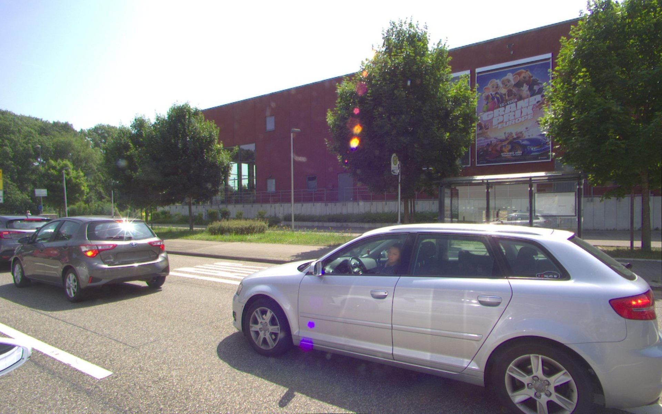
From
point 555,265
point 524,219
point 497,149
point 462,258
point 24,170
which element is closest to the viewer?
point 555,265

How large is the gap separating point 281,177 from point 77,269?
87.7 ft

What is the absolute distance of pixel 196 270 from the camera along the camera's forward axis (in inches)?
376

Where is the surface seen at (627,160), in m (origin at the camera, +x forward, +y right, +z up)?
(9.28, 8.10, 1.39)

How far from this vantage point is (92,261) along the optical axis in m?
5.89

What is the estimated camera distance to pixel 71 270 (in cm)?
613

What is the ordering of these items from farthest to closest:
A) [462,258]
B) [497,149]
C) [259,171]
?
[259,171] > [497,149] > [462,258]

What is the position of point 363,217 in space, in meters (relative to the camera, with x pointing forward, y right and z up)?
(24.79, 2.33, -0.30)

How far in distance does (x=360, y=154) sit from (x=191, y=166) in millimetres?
13355

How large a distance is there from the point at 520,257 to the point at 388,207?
21.9 meters

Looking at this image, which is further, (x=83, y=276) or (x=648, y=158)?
(x=648, y=158)

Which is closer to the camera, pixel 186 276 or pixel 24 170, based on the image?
pixel 186 276

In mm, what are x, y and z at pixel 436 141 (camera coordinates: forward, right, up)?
(11854, 3687, 2411)

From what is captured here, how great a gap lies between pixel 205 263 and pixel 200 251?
2756 millimetres

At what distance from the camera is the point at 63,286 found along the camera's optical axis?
20.5 feet

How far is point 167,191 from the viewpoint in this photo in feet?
77.3

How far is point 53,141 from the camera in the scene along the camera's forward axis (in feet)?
244

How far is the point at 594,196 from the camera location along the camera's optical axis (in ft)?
61.0

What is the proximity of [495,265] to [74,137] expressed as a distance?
312ft

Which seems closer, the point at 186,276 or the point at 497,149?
the point at 186,276

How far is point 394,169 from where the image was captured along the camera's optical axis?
12.5 meters

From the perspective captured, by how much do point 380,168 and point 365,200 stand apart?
13.7 m

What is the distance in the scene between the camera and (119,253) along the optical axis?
6.28 metres
